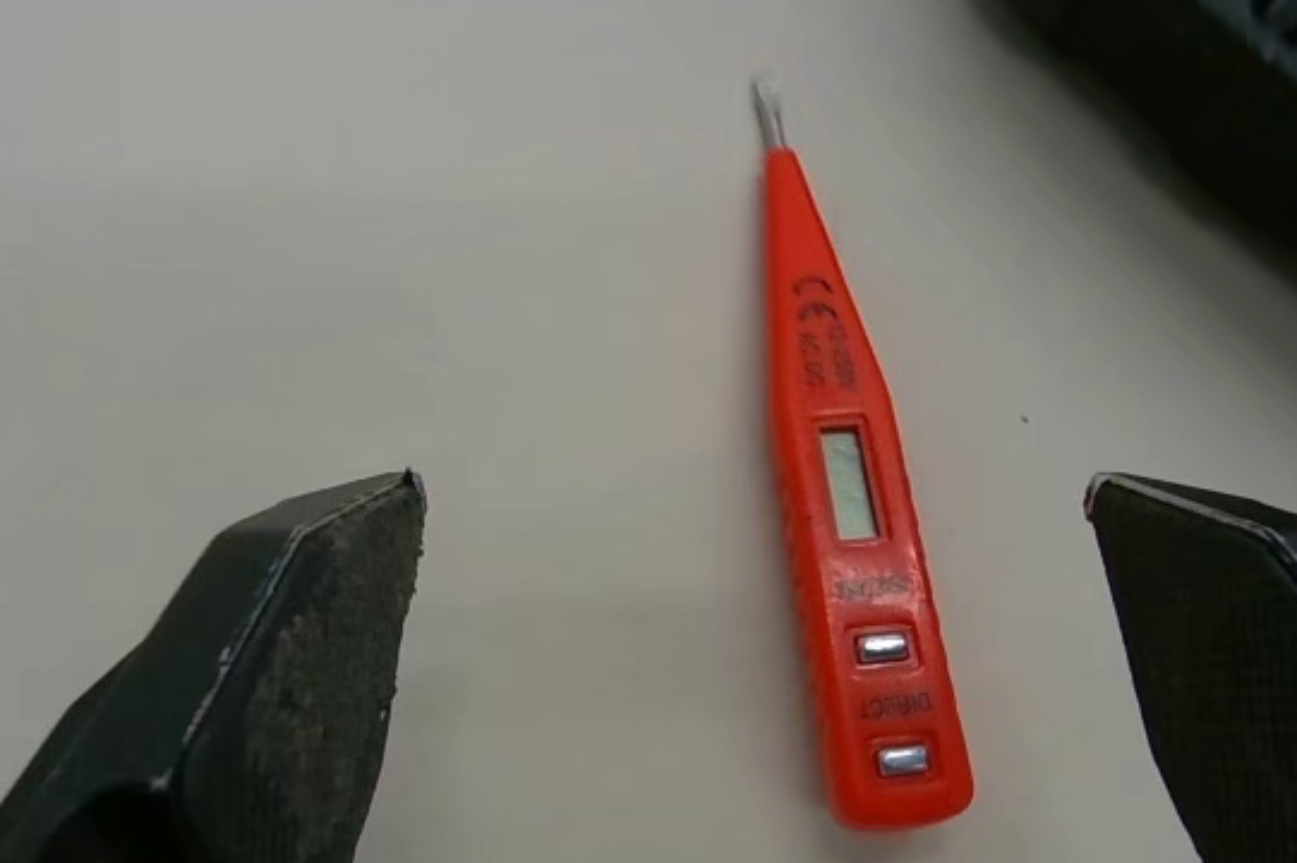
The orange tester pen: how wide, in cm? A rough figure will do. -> 2 cm
